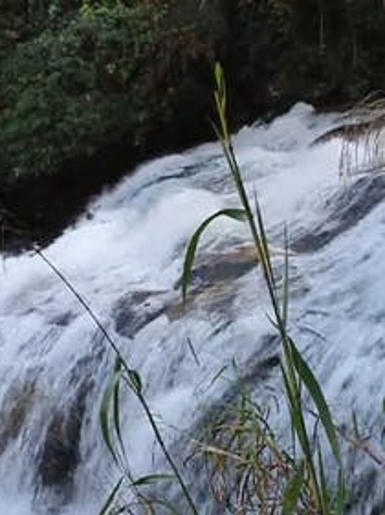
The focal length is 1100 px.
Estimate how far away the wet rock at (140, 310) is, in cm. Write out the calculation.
Edges: (116, 332), (171, 291)
Real span ~ 31.3 cm
Span in the image = sqrt((171 - 116)**2 + (332 - 291)**2) = 69 px
Distance from the camera = focal length * real span / span in the image = 1100 * 31.3 / 69 = 499.0 cm
